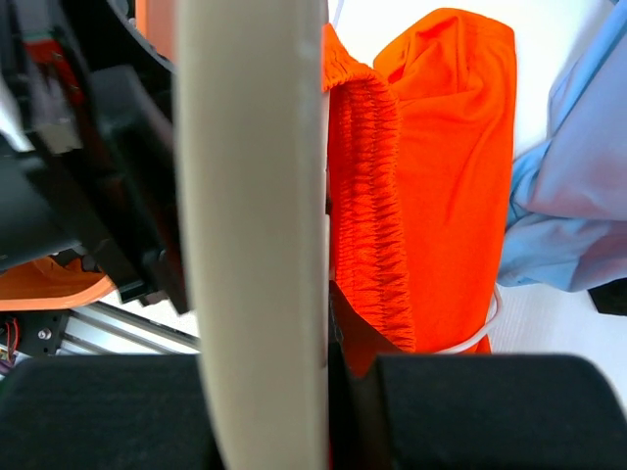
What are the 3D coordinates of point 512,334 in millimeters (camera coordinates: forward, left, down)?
(383, -197, 96)

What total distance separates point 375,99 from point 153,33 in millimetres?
216

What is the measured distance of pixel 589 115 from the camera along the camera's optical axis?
331 mm

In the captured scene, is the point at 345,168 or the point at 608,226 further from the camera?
the point at 608,226

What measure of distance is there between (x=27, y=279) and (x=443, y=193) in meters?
0.42

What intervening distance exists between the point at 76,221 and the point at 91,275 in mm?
311

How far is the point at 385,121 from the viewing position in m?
0.18

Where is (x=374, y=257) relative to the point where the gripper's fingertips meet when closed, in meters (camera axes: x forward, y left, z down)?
(0.041, -0.030, -0.011)

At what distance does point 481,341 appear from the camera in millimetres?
378

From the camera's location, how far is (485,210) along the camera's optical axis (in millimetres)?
378

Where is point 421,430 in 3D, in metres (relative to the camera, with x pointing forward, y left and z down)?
(0.029, -0.008, 0.014)

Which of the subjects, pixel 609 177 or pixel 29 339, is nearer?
pixel 609 177

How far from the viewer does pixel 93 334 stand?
1.532ft

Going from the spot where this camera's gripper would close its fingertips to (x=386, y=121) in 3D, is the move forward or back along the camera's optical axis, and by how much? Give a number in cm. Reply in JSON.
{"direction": "forward", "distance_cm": 3.3}

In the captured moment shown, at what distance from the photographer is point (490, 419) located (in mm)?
29

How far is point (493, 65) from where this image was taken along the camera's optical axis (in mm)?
386

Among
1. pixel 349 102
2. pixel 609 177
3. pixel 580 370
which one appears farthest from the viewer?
pixel 609 177

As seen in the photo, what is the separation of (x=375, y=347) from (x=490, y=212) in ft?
1.11

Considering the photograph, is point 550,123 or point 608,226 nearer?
point 608,226

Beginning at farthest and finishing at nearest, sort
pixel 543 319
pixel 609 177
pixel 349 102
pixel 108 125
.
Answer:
1. pixel 543 319
2. pixel 609 177
3. pixel 349 102
4. pixel 108 125

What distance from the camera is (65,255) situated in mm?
366

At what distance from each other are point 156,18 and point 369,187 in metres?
0.24

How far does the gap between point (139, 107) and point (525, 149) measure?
0.40 metres

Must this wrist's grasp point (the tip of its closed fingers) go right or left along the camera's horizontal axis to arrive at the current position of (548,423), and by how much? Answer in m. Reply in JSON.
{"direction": "right", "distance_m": 0.019}

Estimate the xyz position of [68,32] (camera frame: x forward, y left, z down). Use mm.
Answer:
(108, 71, -59)

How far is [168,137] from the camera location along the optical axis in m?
0.10

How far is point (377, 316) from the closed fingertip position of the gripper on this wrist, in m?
0.06
